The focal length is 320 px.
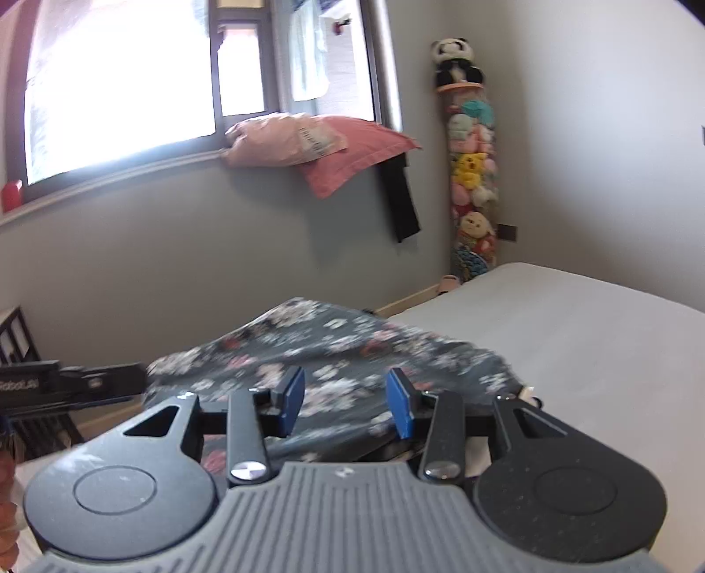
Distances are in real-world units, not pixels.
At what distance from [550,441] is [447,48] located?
78.40 inches

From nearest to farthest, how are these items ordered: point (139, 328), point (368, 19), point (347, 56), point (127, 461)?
point (127, 461)
point (139, 328)
point (368, 19)
point (347, 56)

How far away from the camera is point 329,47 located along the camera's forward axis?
2422 mm

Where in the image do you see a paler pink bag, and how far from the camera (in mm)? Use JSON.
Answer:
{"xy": [282, 137], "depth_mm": 1043}

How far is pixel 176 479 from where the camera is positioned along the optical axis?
0.050 metres

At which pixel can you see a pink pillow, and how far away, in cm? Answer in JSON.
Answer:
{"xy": [353, 150], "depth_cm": 113.8}

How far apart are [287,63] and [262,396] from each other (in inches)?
114.94

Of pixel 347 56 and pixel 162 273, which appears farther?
pixel 347 56

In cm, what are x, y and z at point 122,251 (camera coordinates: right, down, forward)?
(-77.7, -15.4, 94.0)

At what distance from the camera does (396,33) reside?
1324 millimetres

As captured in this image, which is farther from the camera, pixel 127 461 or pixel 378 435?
pixel 378 435

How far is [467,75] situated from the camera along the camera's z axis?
4.564ft

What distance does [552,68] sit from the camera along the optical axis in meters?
1.118

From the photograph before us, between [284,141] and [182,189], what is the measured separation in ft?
1.309

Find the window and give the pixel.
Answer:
(124, 88)

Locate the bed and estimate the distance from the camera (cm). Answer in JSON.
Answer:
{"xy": [595, 344], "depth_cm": 45.8}

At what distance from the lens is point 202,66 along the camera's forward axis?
3.287 ft

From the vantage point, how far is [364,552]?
0.124 feet

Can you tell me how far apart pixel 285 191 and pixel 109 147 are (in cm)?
74.5

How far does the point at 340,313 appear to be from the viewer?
348 mm

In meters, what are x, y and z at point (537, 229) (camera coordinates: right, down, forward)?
(1.045, -0.365, 1.565)
